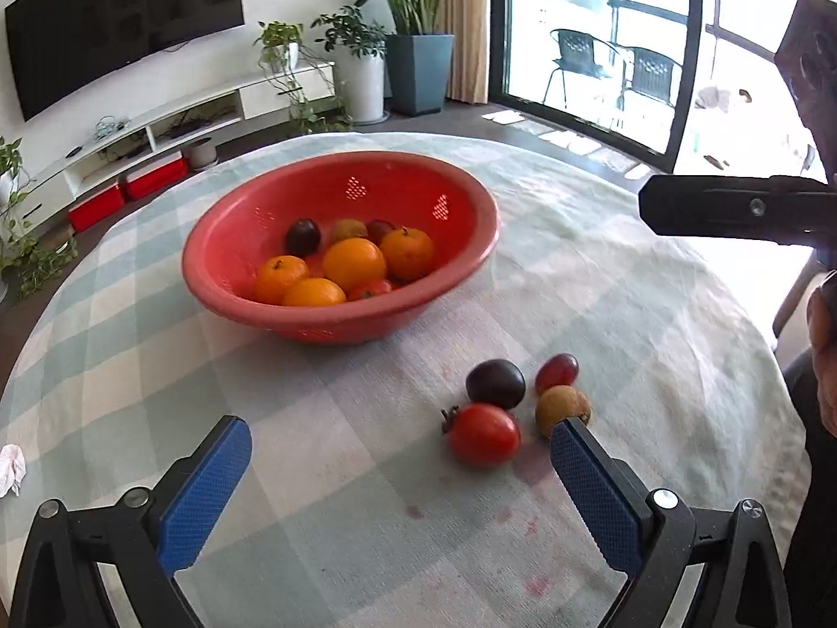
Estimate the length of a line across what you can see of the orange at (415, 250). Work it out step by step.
Actual size ≈ 3.3 cm
Edges: (386, 261), (433, 244)
Size in pixels = √((433 − 386)² + (261 − 244)²) = 50 px
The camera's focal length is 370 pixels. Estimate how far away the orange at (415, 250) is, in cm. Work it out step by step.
Distance from the camera = focal length × actual size ÷ size in pixels = 370 × 3.3 ÷ 50 = 24.4 cm
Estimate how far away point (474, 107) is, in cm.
222.7
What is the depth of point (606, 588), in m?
0.11
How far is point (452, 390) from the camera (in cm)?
18.8
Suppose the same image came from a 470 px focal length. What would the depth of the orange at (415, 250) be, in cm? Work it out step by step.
Distance from the camera = focal length × actual size ÷ size in pixels = 470 × 3.3 ÷ 50 = 31.0 cm
